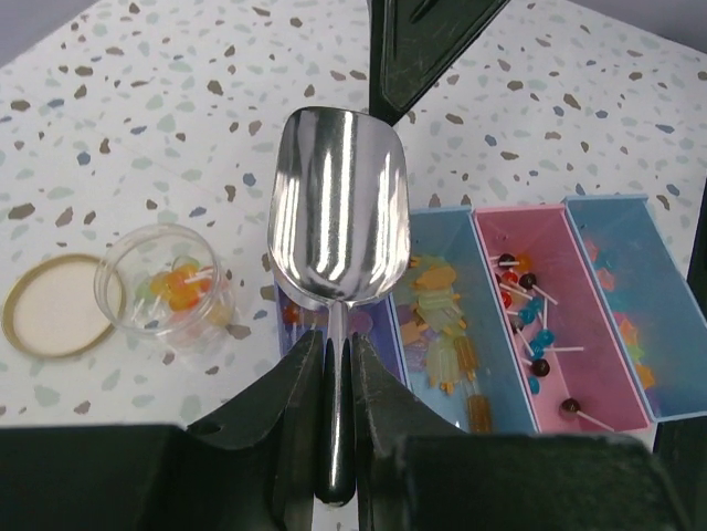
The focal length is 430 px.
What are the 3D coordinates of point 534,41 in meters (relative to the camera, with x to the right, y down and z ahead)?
(0.219, -0.287, 0.539)

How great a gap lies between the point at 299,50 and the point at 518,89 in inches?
10.13

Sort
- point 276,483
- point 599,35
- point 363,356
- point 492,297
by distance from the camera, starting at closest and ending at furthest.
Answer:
point 276,483 → point 363,356 → point 492,297 → point 599,35

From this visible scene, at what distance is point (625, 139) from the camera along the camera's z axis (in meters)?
0.475

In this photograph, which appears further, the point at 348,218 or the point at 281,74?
the point at 281,74

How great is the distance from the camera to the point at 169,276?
32.9cm

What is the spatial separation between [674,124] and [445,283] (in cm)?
36.7

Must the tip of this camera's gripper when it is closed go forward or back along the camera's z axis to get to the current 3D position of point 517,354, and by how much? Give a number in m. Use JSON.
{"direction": "forward", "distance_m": 0.129}

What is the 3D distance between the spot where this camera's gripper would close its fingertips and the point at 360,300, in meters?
0.017

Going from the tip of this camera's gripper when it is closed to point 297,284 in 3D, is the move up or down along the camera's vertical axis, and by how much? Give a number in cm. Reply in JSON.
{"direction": "up", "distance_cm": 1.9}

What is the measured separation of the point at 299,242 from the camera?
0.158 meters

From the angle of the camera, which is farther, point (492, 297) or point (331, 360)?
point (492, 297)

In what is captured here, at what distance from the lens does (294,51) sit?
49.2 cm

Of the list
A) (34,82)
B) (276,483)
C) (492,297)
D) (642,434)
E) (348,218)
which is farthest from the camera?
(34,82)

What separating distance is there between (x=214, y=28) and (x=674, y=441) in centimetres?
60.9

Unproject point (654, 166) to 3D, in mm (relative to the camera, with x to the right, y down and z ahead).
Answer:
(318, -111, 461)

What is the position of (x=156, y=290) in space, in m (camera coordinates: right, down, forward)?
(-0.158, 0.016, 0.332)

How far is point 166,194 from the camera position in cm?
39.4

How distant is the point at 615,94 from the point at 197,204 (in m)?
0.491

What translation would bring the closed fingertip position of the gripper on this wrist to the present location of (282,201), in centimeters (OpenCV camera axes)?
(-2.2, -5.1, 2.0)

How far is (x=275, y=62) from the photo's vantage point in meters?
0.482

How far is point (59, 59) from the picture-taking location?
45.6 centimetres

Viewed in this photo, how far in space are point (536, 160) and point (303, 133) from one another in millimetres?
348

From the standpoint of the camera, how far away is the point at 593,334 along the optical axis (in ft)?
1.004

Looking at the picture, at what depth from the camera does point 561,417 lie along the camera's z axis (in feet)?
1.078

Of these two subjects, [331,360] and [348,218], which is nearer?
[331,360]

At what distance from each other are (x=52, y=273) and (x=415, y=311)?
0.299m
